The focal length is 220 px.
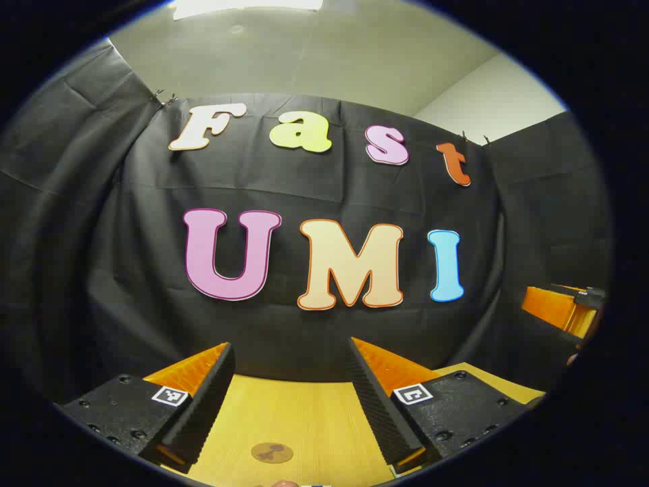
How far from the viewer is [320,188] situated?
0.741 metres

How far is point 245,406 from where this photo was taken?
0.406 meters

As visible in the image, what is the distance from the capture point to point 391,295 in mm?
666

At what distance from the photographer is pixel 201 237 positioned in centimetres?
60.9

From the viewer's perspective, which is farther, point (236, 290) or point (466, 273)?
point (466, 273)

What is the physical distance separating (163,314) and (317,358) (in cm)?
55.2

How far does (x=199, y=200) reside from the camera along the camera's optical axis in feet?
2.114

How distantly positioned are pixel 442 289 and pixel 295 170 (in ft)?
2.373

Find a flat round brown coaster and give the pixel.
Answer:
(272,452)

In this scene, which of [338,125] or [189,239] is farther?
[338,125]

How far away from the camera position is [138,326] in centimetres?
49.4

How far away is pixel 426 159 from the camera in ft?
2.793

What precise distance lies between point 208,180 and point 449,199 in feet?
3.169

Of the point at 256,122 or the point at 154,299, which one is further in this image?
the point at 256,122

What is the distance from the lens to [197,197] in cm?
64.5

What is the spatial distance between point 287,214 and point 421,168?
2.063 feet

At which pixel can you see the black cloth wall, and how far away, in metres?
(291, 182), 0.728 metres

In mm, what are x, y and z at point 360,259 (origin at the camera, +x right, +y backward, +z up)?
(116, -679, -56)

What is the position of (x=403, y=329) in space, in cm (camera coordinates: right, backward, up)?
(27.4, -64.2, -31.9)
